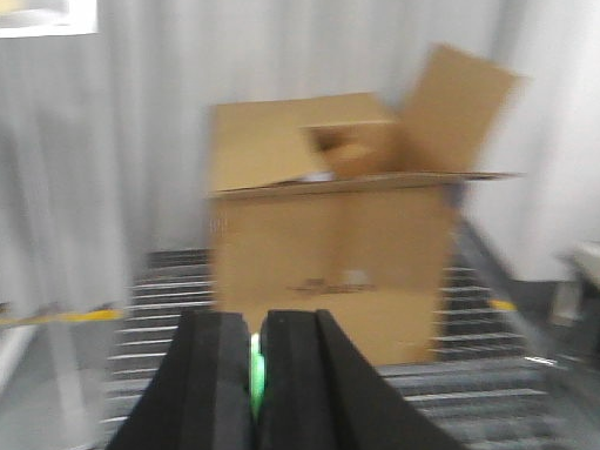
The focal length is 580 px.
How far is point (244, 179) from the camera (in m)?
1.09
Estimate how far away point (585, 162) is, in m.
1.59
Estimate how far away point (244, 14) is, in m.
1.54
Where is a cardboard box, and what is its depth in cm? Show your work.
Pixel: (355, 244)
Edges: (211, 175), (456, 212)
Span in pixels = sqrt((456 - 211)^2 + (212 - 175)^2) = 248 px
True span: about 47.7 cm
Distance from the camera = focal length * true span / span in pixels = 580 * 47.7 / 248 = 111.6 cm
